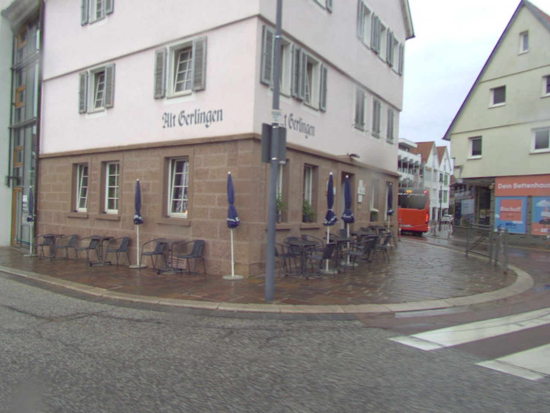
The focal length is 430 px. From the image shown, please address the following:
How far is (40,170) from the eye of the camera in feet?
43.4

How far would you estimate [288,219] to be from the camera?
10112 mm

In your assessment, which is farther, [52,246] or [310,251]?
[52,246]

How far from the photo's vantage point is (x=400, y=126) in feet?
57.6

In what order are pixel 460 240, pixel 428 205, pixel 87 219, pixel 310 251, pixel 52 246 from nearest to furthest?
pixel 310 251 < pixel 87 219 < pixel 52 246 < pixel 460 240 < pixel 428 205

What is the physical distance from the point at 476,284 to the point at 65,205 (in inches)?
433

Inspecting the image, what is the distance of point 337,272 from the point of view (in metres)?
9.29

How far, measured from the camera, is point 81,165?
40.7ft

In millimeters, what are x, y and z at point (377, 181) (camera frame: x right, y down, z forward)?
(3537, -837, 15658)

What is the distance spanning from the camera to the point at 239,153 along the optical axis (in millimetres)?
8916

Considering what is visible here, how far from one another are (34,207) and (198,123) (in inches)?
287

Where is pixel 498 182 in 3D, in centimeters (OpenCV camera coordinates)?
(1140, -122, 2386)

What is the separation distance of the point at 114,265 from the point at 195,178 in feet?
11.5

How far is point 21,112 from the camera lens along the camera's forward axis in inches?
620

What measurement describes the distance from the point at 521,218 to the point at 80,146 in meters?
21.0

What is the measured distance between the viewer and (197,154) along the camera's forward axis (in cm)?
958

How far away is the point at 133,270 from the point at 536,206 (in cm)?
1998

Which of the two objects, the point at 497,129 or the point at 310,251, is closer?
the point at 310,251

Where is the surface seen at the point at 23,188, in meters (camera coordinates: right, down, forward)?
(-9.27, -0.65, 14.63)

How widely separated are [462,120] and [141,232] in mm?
20935

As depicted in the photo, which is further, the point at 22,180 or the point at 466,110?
the point at 466,110

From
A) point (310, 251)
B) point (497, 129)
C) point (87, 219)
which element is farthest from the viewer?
point (497, 129)

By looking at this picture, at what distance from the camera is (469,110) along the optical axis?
25.0m
